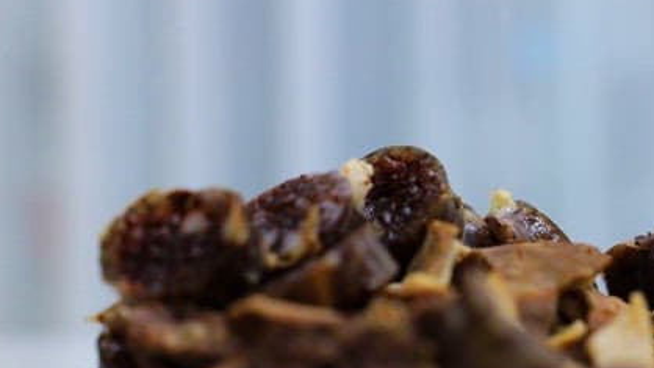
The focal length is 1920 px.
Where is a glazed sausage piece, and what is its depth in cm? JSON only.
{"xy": [180, 248], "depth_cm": 52.0}
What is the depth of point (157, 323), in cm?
50.7
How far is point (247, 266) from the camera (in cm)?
52.1
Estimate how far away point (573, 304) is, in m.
0.562
